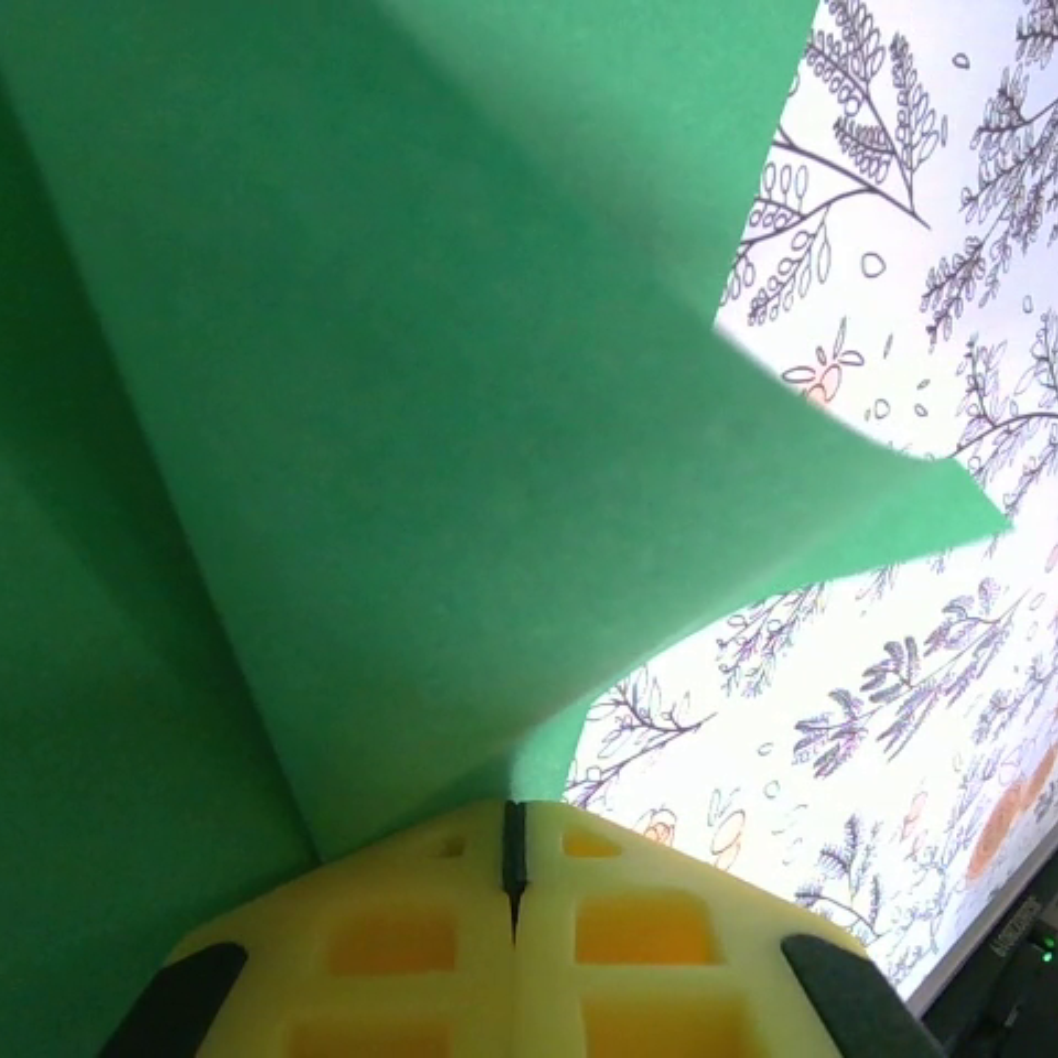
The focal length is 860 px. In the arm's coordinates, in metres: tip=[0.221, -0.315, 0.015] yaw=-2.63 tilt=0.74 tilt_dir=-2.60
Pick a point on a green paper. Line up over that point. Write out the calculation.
Green paper: at (472, 468)
Where the gripper would land: (500, 833)
Error right in the image ≈ -0.003 m
Error up in the image ≈ 0.044 m
Image right, in the arm's axes = (cos(yaw), sin(yaw)) = (cos(-2.63), sin(-2.63)) = (-0.872, -0.490)
Image up, in the arm's axes = (-sin(yaw), cos(yaw)) = (0.490, -0.872)
Move = error right × image right + error up × image up = -0.003 × (-0.872, -0.490) + 0.044 × (0.490, -0.872) = (0.024, -0.037) m
New position = tip + move = (0.221, -0.315) + (0.024, -0.037) = (0.245, -0.352) m
Distance to move = √(0.024² + (-0.037)²) = 0.044 m
Lined up already (within 0.02 m)? 0.044 ≥ 0.02, so no
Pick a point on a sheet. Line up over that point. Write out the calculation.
Sheet: at (962, 270)
Where the gripper would land: (500, 833)
Error right in the image ≈ 0.092 m
Error up in the image ≈ 0.050 m
Image right, in the arm's axes = (cos(yaw), sin(yaw)) = (cos(-2.63), sin(-2.63)) = (-0.872, -0.490)
Image up, in the arm's axes = (-sin(yaw), cos(yaw)) = (0.490, -0.872)
Move = error right × image right + error up × image up = 0.092 × (-0.872, -0.490) + 0.050 × (0.490, -0.872) = (-0.056, -0.089) m
New position = tip + move = (0.221, -0.315) + (-0.056, -0.089) = (0.165, -0.404) m
Distance to move = √((-0.056)² + (-0.089)²) = 0.105 m
Lined up already (within 0.02 m)? 0.105 ≥ 0.02, so no
